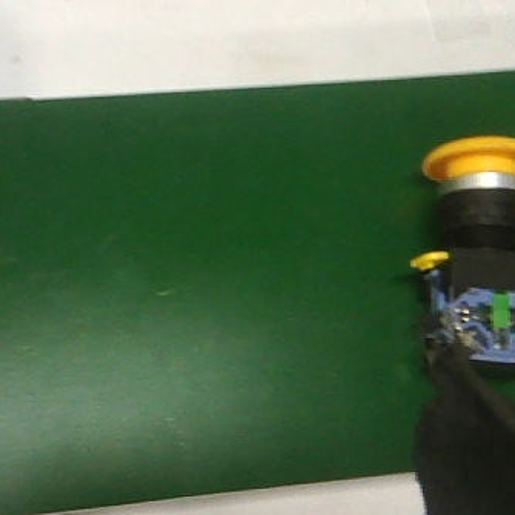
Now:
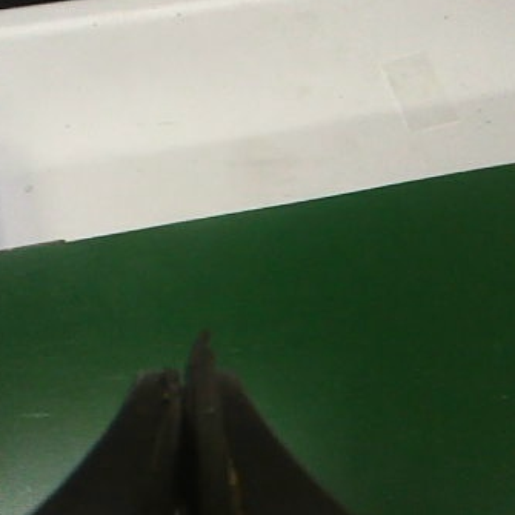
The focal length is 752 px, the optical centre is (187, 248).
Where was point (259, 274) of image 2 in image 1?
[239, 155]
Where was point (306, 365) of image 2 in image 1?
[277, 256]
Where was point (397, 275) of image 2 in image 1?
[392, 173]
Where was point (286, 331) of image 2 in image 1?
[260, 218]
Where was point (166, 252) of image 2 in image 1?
[141, 122]
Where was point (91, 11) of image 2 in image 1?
out of view
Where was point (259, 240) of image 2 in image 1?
[244, 120]
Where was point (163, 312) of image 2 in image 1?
[128, 184]
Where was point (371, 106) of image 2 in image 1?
[398, 12]
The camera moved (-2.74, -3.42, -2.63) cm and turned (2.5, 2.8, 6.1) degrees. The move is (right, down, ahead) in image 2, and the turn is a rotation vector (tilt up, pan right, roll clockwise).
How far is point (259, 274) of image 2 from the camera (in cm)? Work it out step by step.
Match in image 1: (239, 155)
Lens distortion: small
Without the rotation = (239, 155) rotated by (-2.5, -2.8, -6.1) degrees = (194, 185)
Shift in y = 185 - 274 = -89 px
Pixels from centre = 185 - 248 = -63 px
Depth = (focal length * move down - pixels from centre * move ahead) / shift = (752 * (-3.42) - (-63) * (-2.63)) / (-89) = (-2571.84 - 165.69) / (-89) = -2737.53 / (-89) = 30.8 cm
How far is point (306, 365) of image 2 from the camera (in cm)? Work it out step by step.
Match in image 1: (277, 256)
Lens distortion: small
Without the rotation = (277, 256) rotated by (-2.5, -2.8, -6.1) degrees = (242, 281)
Shift in y = 281 - 365 = -84 px
Pixels from centre = 281 - 248 = 33 px
Depth = (focal length * move down - pixels from centre * move ahead) / shift = (752 * (-3.42) - 33 * (-2.63)) / (-84) = (-2571.84 - (-86.79)) / (-84) = -2485.05 / (-84) = 29.6 cm
